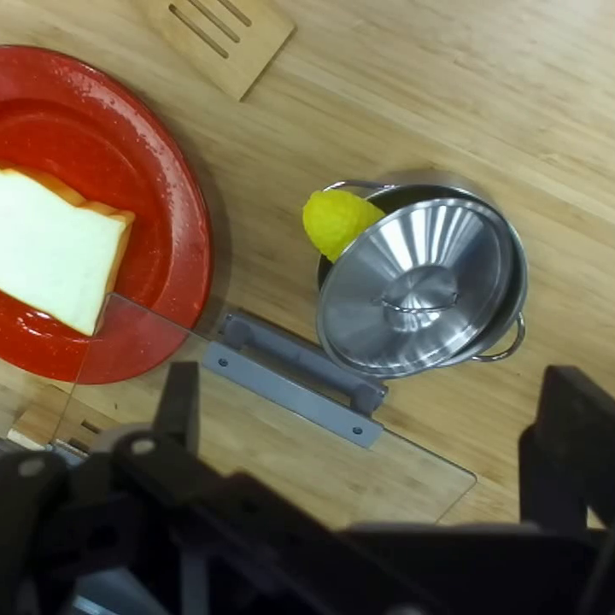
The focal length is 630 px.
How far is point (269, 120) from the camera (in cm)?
40.8
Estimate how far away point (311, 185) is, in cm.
42.3
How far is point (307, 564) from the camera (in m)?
0.079
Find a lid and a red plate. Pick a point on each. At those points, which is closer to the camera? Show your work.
Lid: pixel (414, 289), depth ≈ 35.4 cm
Red plate: pixel (12, 105), depth ≈ 44.0 cm
Compare the depths: 35.4 < 44.0
Closer: lid
